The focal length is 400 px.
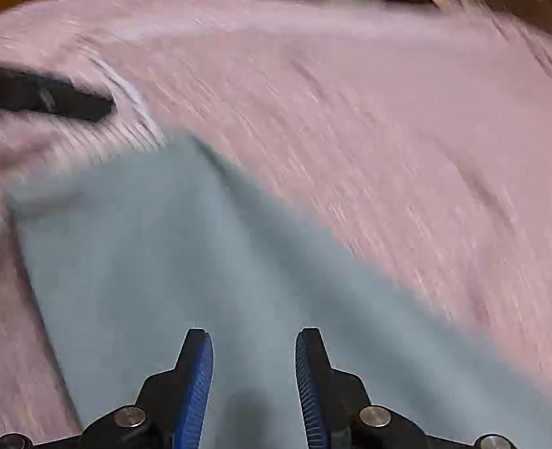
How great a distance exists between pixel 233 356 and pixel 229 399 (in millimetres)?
20

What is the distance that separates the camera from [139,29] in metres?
0.451

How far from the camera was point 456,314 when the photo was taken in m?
0.226

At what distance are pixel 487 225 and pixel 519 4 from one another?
1.892 metres

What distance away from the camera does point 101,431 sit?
6.8 centimetres

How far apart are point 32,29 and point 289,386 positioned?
458 mm

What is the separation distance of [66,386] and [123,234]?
8.8 centimetres

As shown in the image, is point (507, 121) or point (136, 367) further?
point (507, 121)

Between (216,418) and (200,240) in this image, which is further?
(200,240)

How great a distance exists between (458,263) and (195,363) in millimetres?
221

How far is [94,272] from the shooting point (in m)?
0.184

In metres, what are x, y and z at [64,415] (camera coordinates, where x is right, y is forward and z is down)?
(-0.087, 0.137, 0.078)

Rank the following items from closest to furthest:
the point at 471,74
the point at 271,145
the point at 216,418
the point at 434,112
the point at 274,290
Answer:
the point at 216,418 → the point at 274,290 → the point at 271,145 → the point at 434,112 → the point at 471,74

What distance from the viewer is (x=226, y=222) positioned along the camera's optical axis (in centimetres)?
21.9

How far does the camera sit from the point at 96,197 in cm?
21.9

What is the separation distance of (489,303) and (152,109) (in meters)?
0.299

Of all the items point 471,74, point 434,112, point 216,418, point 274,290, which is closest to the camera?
point 216,418

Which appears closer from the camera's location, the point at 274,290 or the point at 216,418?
the point at 216,418

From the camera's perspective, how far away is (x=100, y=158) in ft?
0.802

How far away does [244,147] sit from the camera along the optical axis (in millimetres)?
306

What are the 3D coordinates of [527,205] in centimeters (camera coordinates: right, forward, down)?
(25.2, 34.9, -2.0)

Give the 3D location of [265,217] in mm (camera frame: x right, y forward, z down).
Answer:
(-6, 226, -4)

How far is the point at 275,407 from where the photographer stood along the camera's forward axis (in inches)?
6.01
